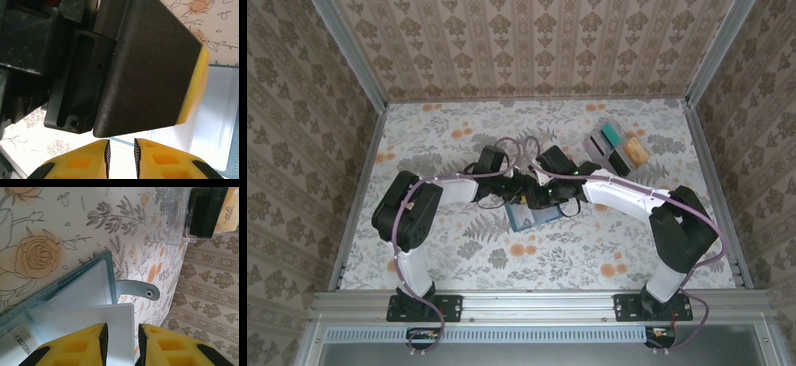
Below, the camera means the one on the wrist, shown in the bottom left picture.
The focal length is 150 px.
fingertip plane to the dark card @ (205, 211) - 210 mm.
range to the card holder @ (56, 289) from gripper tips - 53 mm.
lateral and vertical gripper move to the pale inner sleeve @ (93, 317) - 19 mm to the left, 10 mm up.
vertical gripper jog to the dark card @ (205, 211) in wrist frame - 65 mm up.
